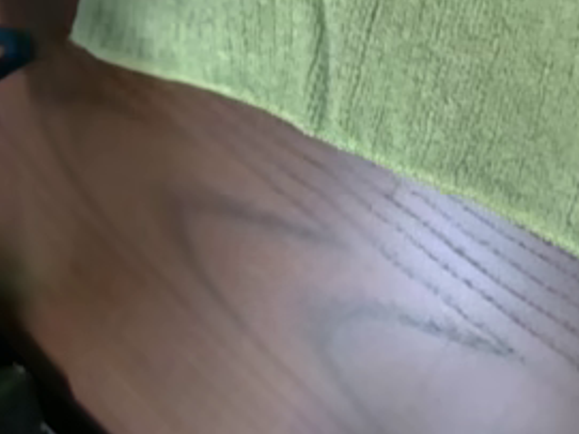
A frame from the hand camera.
The spot at pixel (92, 362) has a depth from the camera of 42.8 cm.
The camera sees the spot at pixel (573, 413) at a depth of 24.2 cm.
The spot at pixel (313, 377) appears at a camera distance of 31.9 cm.
Taking depth into account, the spot at pixel (445, 54) and the spot at pixel (92, 362) are 29.0 cm apart.
